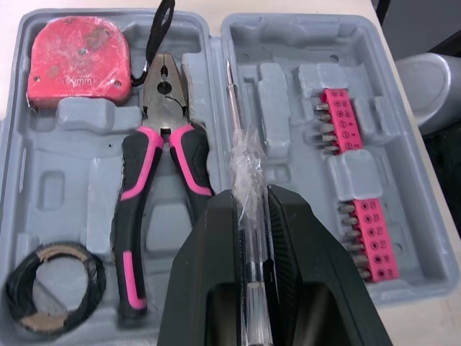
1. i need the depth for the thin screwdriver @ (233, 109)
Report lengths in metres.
0.135 m
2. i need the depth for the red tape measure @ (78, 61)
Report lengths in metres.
0.174 m
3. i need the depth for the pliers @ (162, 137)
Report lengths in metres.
0.172 m
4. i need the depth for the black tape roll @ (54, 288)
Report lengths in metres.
0.145 m
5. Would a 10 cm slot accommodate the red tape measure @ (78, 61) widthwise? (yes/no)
yes
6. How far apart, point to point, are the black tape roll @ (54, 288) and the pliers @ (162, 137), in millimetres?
100 mm
